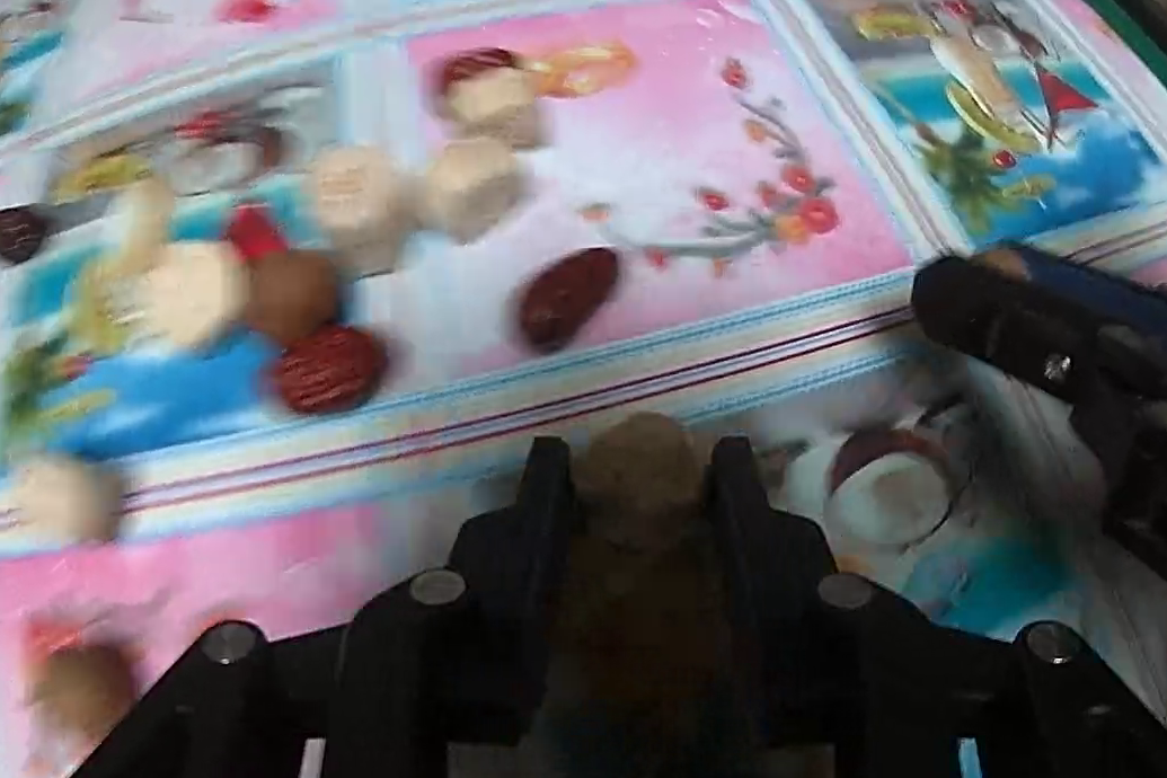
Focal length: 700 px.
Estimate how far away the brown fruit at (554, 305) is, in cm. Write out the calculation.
Real size ~ 2.8 cm
Edges: (523, 340), (607, 248)
Size in pixels = sqrt((607 - 523)**2 + (340 - 248)**2) = 125 px
Depth = focal length * real size / size in pixels = 700 * 2.8 / 125 = 15.7 cm
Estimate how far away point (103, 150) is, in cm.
18.4
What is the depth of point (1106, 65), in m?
0.246
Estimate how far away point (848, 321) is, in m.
0.167
